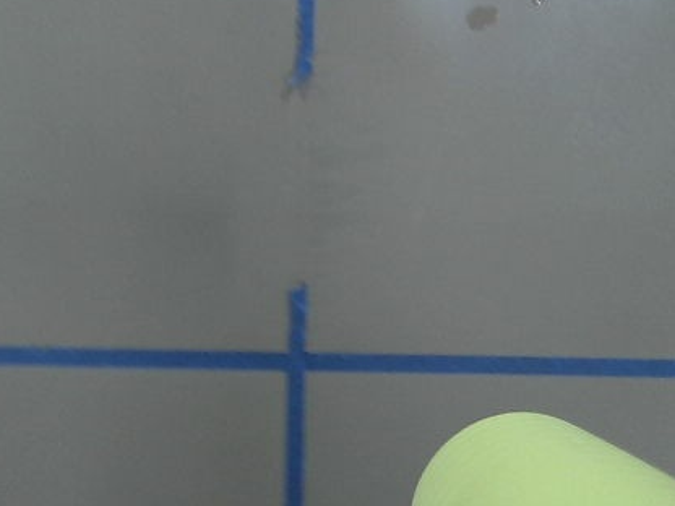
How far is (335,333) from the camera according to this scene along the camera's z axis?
41.5 cm

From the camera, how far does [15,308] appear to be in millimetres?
417

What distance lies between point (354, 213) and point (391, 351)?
0.262 feet

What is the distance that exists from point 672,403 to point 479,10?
25.2 centimetres

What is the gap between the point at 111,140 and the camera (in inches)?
17.01

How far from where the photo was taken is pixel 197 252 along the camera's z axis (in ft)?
1.39

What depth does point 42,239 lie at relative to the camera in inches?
16.69

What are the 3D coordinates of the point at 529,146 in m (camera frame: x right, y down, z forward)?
(0.112, -0.062, 0.433)

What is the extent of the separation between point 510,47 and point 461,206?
10.3 centimetres

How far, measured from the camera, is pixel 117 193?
1.404 ft

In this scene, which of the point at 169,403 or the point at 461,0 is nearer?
the point at 169,403

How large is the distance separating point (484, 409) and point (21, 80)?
0.32m

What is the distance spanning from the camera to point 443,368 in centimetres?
41.0

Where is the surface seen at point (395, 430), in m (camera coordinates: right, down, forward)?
(0.031, 0.095, 0.406)

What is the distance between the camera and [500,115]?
436mm

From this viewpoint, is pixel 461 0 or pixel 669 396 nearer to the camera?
pixel 669 396

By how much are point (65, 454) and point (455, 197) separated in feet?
0.82

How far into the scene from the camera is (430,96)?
1.437ft

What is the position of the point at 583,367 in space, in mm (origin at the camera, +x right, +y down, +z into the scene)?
(135, 63, 411)

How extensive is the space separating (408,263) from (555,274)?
0.274ft
